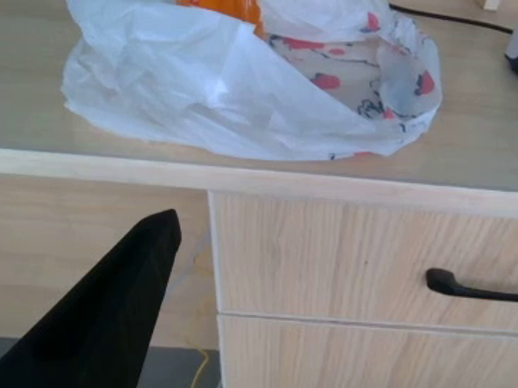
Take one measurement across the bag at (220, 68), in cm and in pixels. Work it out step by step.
Real size ≈ 27.7 cm
Endpoints: (65, 68), (438, 68)
Size in pixels = 438 - 65 = 373 px
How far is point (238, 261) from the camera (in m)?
0.36
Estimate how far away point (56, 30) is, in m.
0.43
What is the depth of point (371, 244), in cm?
34.4
